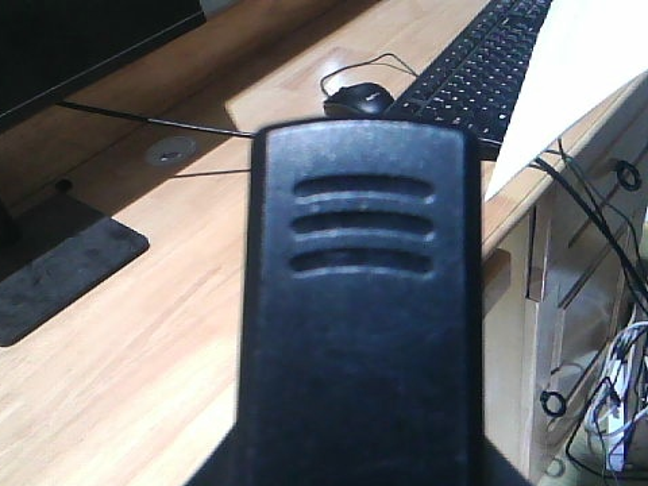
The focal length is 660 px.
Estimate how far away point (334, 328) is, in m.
0.090
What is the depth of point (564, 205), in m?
0.772
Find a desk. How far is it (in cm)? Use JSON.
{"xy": [85, 392], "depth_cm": 55.1}
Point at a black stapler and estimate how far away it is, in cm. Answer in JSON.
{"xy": [362, 338], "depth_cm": 8.9}
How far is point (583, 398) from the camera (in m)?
1.256
